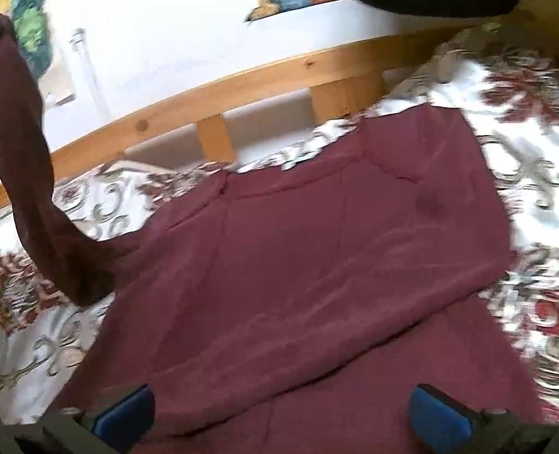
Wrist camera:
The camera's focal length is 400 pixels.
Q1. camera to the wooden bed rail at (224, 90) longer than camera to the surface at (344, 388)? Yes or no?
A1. yes

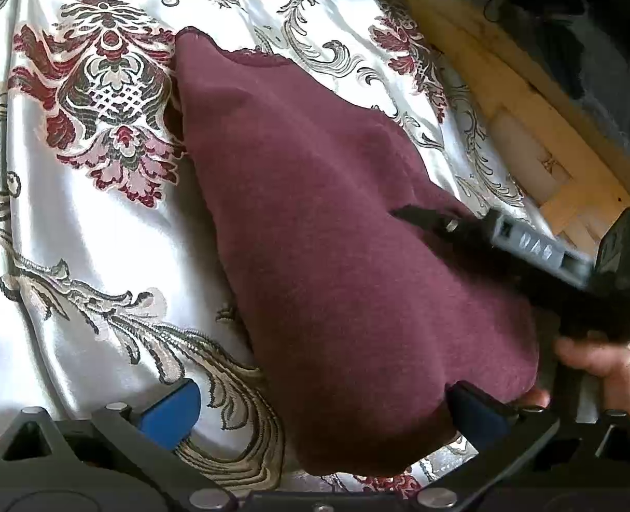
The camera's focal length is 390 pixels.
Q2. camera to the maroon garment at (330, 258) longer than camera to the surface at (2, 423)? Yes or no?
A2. yes

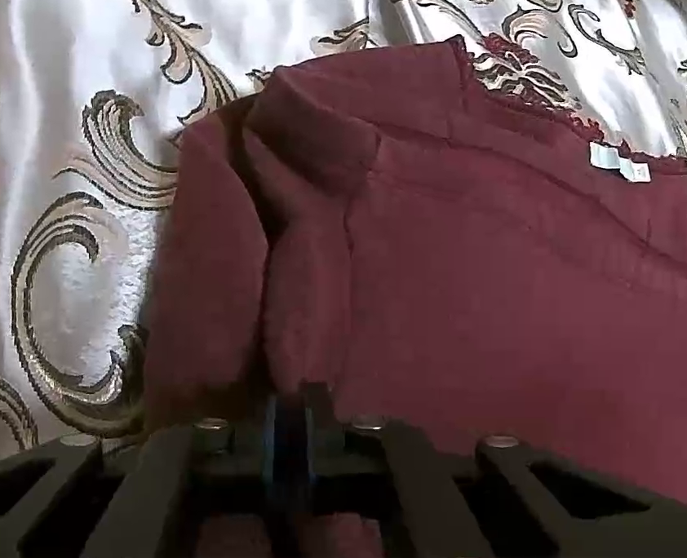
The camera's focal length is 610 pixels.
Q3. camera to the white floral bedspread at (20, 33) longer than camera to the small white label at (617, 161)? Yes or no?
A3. no

